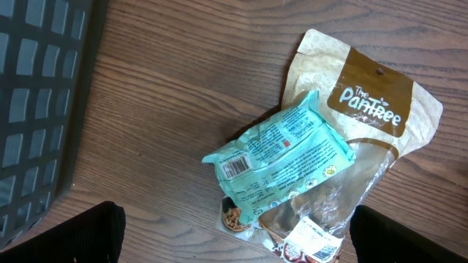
fingertips to the teal packet near (291,152): 0.130 m.
